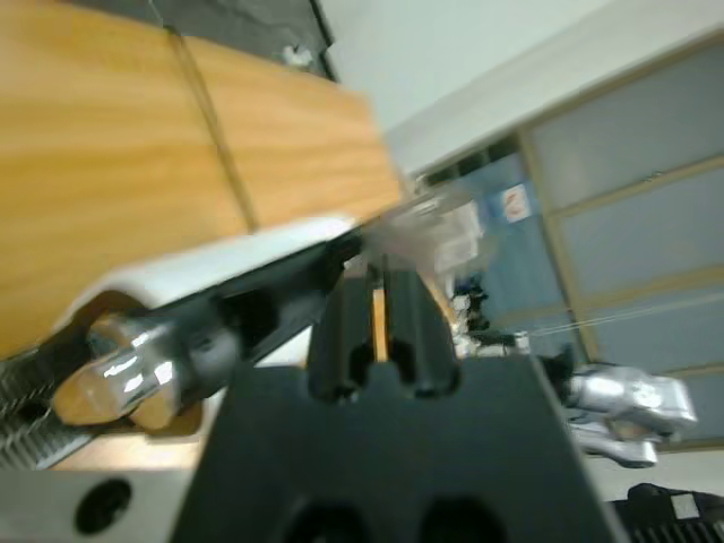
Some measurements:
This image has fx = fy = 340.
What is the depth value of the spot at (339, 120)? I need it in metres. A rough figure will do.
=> Roughly 0.75 m.
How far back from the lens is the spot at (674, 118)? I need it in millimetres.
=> Estimated at 1759 mm.
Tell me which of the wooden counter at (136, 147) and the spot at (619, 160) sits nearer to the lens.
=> That's the wooden counter at (136, 147).
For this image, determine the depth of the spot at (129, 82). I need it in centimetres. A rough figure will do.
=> I'd say 37 cm.
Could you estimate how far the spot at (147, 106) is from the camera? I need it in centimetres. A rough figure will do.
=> Roughly 38 cm from the viewpoint.
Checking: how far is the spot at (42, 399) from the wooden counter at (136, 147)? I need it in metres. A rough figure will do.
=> Somewhere around 0.27 m.
